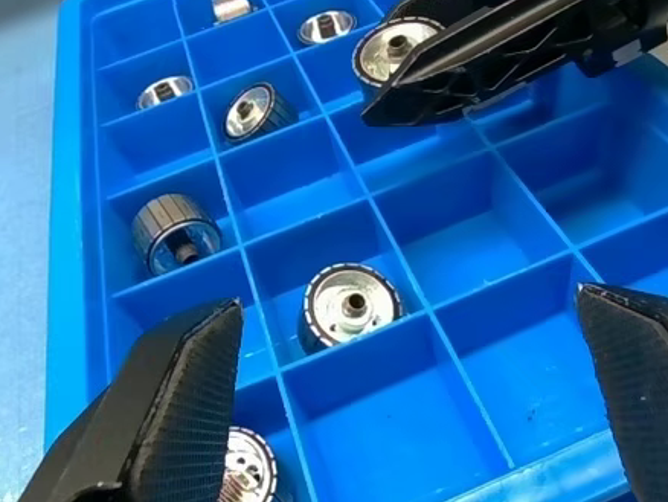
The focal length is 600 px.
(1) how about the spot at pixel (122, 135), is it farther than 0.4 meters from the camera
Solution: No.
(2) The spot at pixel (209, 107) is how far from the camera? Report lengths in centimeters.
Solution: 27.4
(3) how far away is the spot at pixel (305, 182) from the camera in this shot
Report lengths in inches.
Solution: 10.4
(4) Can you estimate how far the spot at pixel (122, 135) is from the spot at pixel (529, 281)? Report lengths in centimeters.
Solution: 19.0
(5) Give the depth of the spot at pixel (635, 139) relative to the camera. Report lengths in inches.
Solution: 8.4
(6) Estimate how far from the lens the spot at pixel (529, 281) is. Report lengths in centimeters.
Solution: 18.8
